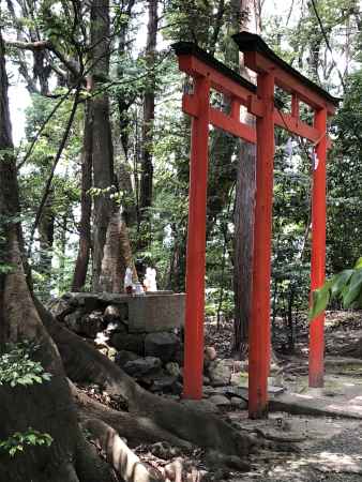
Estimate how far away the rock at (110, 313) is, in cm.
734.8
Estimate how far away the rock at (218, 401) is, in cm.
693.0
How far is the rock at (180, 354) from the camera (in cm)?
760.9
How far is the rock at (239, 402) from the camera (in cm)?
696.7
